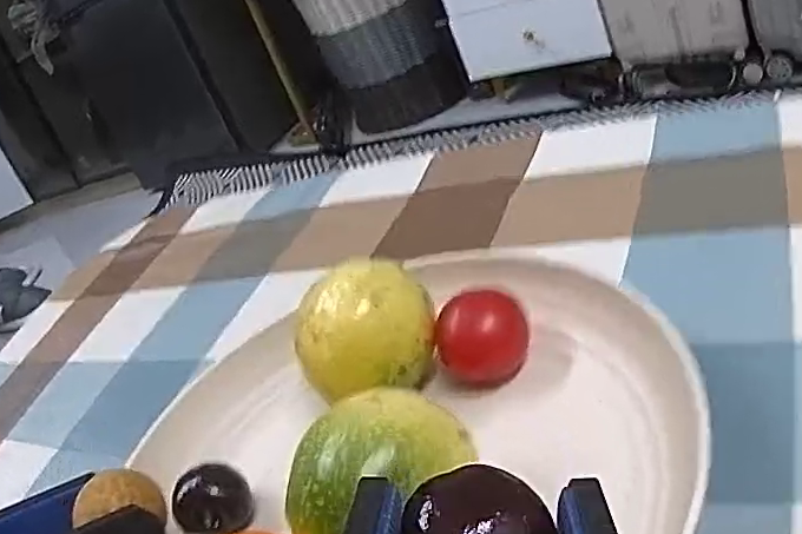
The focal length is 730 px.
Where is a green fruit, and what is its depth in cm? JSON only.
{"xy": [386, 433], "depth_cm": 19.0}
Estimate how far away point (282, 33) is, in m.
2.18
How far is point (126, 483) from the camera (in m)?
0.22
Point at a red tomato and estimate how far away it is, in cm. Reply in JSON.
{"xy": [478, 325], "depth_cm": 25.4}
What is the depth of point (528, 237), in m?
0.34
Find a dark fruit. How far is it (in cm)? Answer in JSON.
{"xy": [478, 533], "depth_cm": 12.0}
